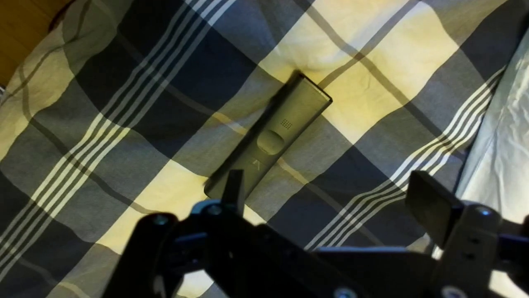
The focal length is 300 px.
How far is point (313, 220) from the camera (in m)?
0.392
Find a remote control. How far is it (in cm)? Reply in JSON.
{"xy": [270, 140], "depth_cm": 34.1}
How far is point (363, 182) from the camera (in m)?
0.371
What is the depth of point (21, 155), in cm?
36.7
